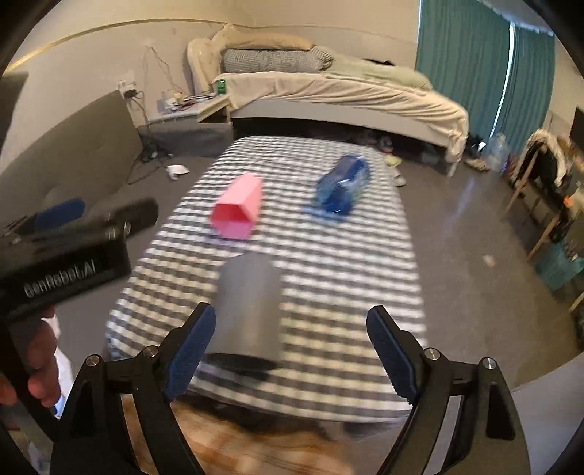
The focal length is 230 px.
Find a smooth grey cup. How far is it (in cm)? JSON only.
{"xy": [248, 311], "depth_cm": 17.8}
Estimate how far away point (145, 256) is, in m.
0.291
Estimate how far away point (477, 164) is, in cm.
165.2
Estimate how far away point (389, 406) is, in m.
0.168
